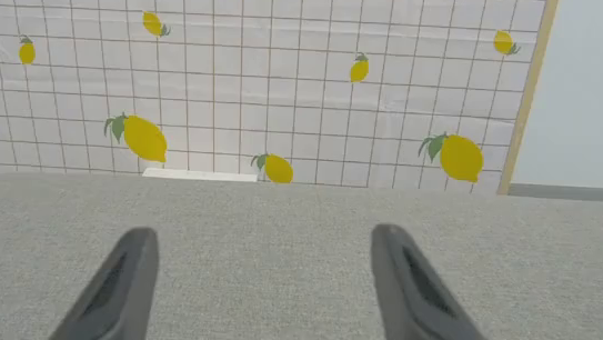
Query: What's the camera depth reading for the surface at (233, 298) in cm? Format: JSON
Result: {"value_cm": 33.5}
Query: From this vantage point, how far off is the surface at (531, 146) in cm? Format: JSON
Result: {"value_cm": 122.0}
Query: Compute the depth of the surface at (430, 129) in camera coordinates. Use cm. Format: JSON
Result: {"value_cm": 101.4}
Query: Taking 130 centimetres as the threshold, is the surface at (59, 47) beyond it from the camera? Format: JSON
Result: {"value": false}
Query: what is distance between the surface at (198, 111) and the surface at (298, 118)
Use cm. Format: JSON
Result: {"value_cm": 18.4}
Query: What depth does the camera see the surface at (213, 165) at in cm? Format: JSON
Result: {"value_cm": 103.7}
